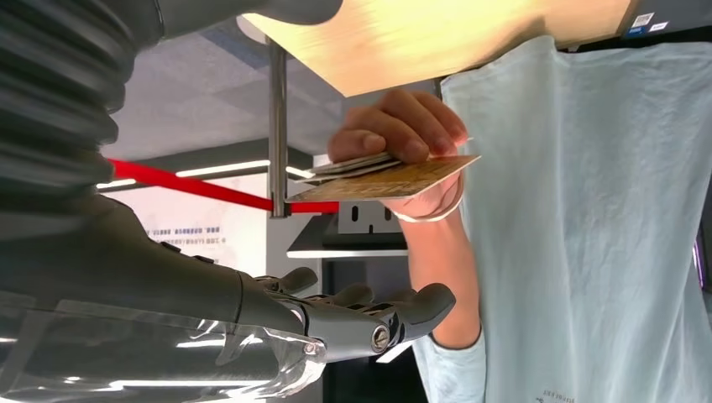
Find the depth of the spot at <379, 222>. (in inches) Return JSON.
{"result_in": 41.7}
